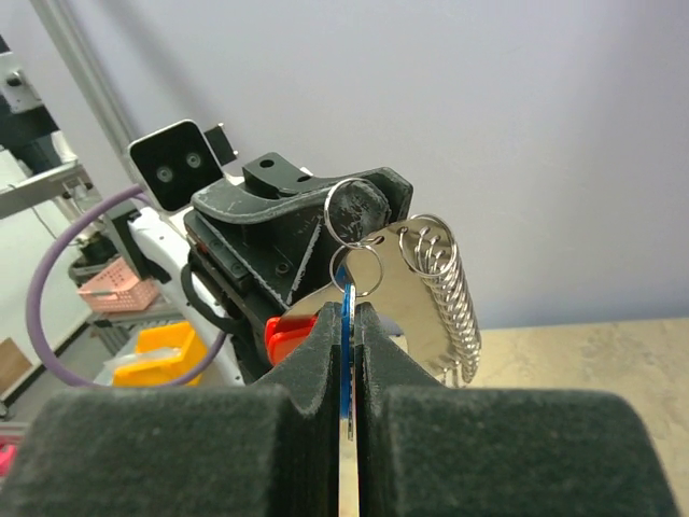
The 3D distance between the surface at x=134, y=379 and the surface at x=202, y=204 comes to 74 centimeters.
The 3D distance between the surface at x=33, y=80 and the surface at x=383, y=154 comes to 71 centimeters.
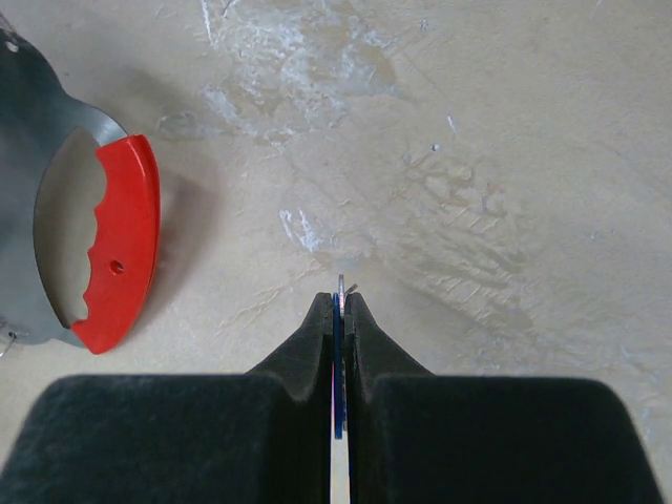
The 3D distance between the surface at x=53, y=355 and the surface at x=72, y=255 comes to 5 centimeters.
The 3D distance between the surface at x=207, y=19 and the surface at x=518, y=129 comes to 15 centimeters.
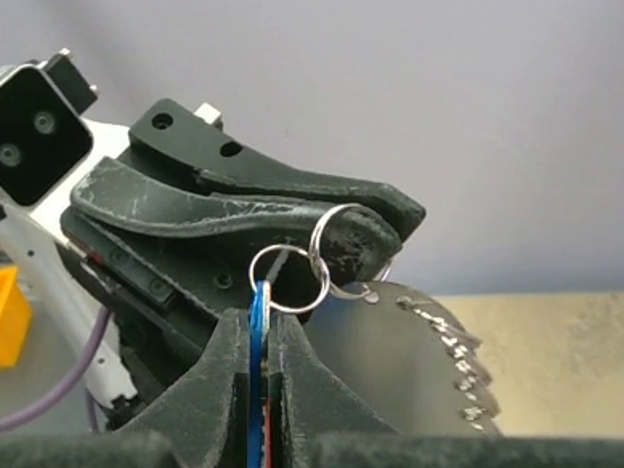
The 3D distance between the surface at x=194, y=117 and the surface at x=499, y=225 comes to 61 centimeters.
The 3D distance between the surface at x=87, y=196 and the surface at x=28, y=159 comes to 4 centimeters.
